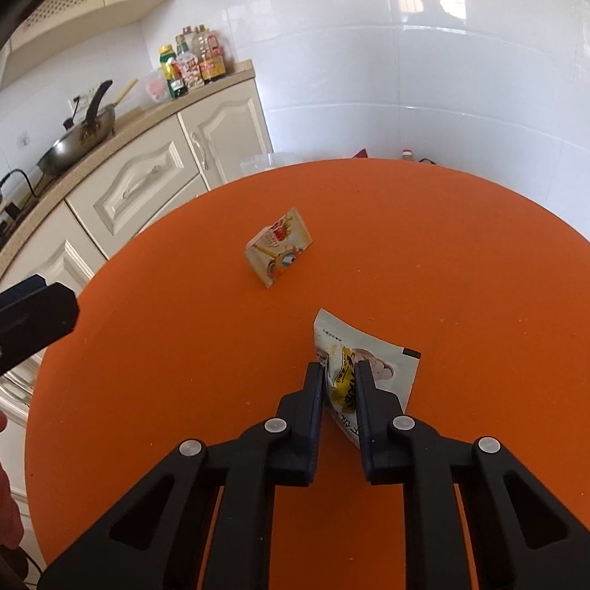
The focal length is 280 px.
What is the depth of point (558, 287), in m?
0.149
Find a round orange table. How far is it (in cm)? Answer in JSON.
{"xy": [523, 317], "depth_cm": 14.1}
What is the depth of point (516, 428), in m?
0.106
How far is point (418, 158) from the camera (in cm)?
92.9
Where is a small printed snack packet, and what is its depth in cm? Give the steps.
Location: (277, 247)
Edges: (262, 228), (293, 262)
Apparent size = sqrt((293 - 262)**2 + (262 - 228)**2) = 46 px
Real size ~ 3.1 cm
Depth = focal length * real size / apparent size = 280 * 3.1 / 46 = 18.9 cm
